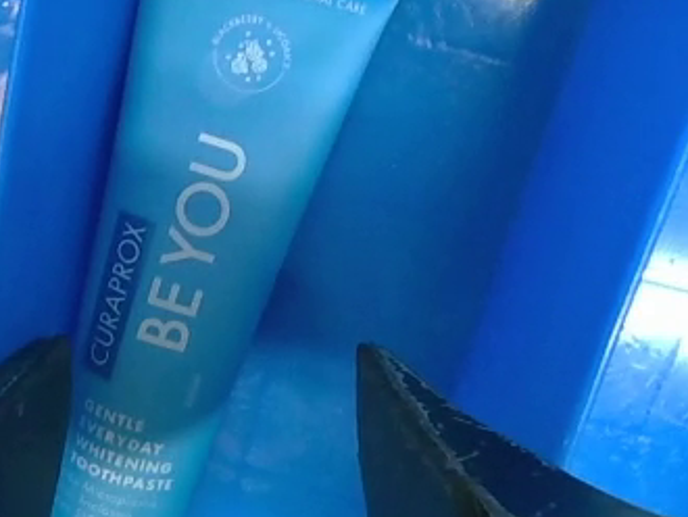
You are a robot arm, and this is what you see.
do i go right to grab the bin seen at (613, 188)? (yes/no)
yes

